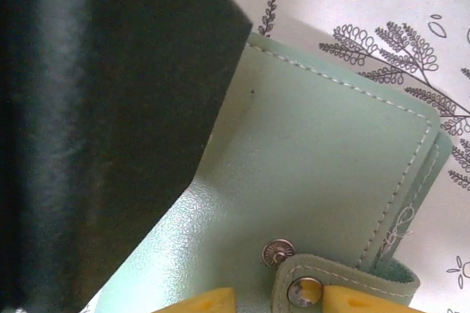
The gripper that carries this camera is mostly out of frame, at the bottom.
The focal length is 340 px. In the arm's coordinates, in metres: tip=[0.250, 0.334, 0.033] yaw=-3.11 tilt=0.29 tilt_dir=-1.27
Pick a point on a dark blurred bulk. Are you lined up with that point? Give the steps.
Dark blurred bulk: pixel (93, 132)
Where the gripper would land: (279, 302)
Gap right in the picture ≈ -0.016 m
Gap up in the picture ≈ 0.049 m
Picture right, in the arm's axes = (cos(yaw), sin(yaw)) = (cos(-3.11), sin(-3.11)) = (-1.000, -0.032)
Picture up, in the arm's axes = (-sin(yaw), cos(yaw)) = (0.032, -1.000)
Move = gap right × picture right + gap up × picture up = -0.016 × (-1.000, -0.032) + 0.049 × (0.032, -1.000) = (0.018, -0.048) m
New position = tip + move = (0.250, 0.334) + (0.018, -0.048) = (0.268, 0.286) m
Distance to move = √(0.018² + (-0.048)²) = 0.051 m
Lined up (within 0.02 m)? 0.051 ≥ 0.02, so no
